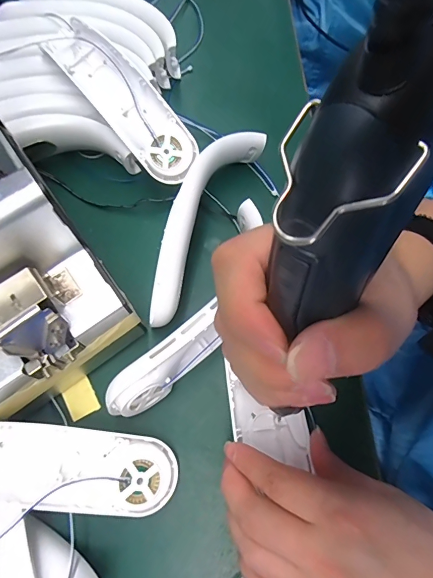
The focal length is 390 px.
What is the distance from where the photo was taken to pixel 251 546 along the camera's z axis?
0.736 feet

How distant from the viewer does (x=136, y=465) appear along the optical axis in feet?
0.900

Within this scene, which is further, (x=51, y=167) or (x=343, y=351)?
(x=51, y=167)

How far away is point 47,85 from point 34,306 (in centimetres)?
25.1

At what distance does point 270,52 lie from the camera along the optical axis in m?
0.441

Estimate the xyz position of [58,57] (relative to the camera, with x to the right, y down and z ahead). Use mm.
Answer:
(-144, -211, 356)

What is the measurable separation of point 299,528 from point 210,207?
27.4 cm

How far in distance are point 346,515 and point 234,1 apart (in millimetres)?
567

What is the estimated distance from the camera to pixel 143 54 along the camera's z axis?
1.325 feet

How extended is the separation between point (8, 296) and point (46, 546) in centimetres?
17.5

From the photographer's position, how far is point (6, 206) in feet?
0.717

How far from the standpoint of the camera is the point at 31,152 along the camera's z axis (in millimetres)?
372

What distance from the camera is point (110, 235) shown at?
0.371 metres

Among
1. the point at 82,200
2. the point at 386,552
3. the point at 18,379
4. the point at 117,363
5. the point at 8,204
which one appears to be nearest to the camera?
the point at 386,552

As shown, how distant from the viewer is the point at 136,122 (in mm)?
349

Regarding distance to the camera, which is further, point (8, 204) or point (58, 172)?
point (58, 172)

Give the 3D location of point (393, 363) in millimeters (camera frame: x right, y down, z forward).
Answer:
(179, 75, 395)

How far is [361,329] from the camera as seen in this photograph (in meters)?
0.133

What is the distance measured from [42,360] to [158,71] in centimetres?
33.5

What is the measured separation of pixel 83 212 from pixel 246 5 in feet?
1.127

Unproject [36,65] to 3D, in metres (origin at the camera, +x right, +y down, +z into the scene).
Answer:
(-0.176, -0.218, 0.382)

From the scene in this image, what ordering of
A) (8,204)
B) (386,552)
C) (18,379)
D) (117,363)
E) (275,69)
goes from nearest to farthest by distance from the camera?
(386,552) → (8,204) → (18,379) → (117,363) → (275,69)

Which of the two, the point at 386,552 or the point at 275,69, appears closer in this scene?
the point at 386,552
